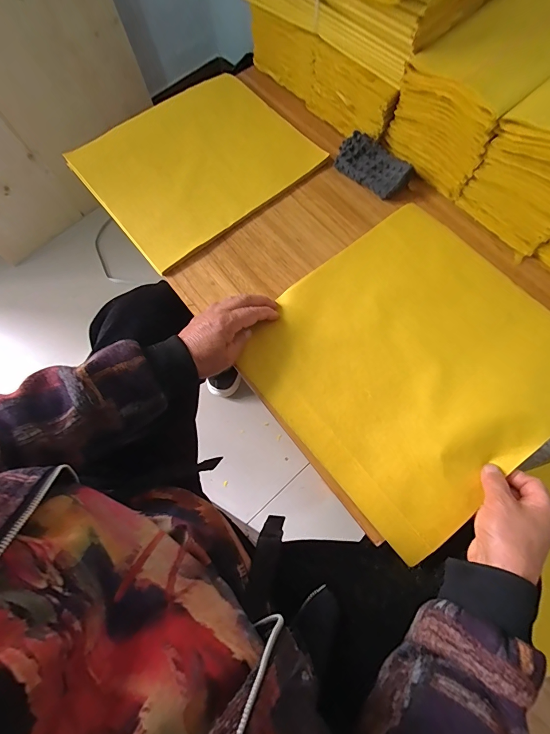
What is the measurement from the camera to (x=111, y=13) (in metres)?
0.828

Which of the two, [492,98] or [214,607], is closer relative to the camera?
[214,607]

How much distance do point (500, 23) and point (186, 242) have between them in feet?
1.505

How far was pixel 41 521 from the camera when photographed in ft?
0.729

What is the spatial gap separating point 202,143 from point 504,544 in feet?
2.061

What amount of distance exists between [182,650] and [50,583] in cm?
8.6

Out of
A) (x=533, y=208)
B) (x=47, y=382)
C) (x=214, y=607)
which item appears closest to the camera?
(x=214, y=607)

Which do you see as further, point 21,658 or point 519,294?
point 519,294

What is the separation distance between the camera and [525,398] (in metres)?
0.383

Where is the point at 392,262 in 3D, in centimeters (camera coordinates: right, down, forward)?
(15.1, -13.4, 45.3)

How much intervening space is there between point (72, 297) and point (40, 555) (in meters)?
0.987

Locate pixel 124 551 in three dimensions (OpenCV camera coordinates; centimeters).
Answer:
(-10.8, 13.3, 25.5)

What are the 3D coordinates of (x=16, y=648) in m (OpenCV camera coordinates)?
(-0.112, 0.122, 0.154)

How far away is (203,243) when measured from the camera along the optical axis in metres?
0.480

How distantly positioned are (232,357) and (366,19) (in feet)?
1.464

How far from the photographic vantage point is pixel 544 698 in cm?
66.8

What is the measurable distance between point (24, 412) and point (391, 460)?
13.73 inches

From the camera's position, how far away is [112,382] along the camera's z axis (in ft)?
1.109

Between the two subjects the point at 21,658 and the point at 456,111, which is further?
the point at 456,111

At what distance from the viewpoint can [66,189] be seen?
996 mm

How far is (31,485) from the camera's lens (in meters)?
0.231

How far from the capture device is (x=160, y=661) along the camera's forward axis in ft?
0.646

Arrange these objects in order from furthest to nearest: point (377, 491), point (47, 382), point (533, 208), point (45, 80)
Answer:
1. point (45, 80)
2. point (533, 208)
3. point (377, 491)
4. point (47, 382)
